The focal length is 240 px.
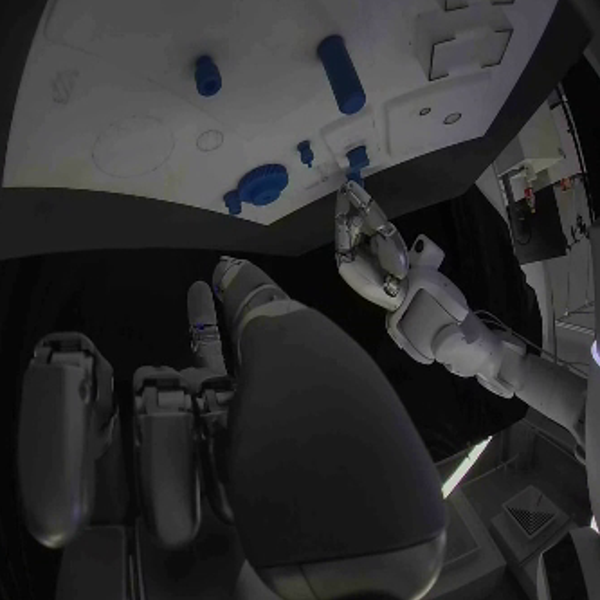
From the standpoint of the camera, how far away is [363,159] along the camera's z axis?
0.845 ft

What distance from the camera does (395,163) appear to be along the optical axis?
13.42 inches

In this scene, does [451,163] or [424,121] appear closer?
[424,121]

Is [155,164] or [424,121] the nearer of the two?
[155,164]

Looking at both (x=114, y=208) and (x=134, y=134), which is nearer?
(x=134, y=134)

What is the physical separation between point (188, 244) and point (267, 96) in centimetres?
28.4

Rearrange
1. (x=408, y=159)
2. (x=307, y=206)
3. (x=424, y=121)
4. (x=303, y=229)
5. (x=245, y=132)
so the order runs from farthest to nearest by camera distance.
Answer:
(x=303, y=229) > (x=307, y=206) > (x=408, y=159) > (x=424, y=121) > (x=245, y=132)

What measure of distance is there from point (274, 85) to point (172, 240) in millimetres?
266

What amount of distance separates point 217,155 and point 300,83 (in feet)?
0.31

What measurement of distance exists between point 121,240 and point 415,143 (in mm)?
385

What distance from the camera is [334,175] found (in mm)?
327

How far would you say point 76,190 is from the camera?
13.4cm

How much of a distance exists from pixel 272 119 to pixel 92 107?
121mm

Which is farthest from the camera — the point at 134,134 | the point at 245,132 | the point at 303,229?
the point at 303,229

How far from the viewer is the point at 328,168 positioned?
301 mm

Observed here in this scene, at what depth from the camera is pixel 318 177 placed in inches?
12.53

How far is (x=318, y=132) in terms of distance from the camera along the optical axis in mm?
221

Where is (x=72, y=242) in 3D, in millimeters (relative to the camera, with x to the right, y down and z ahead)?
(-242, -62, 188)

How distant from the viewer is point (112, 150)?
128 mm

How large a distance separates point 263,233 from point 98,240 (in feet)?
1.03

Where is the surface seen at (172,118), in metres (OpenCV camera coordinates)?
(-0.081, -0.103, 0.135)

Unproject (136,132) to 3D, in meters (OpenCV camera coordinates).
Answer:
(-0.105, -0.096, 0.128)

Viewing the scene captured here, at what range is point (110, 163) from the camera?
137 mm
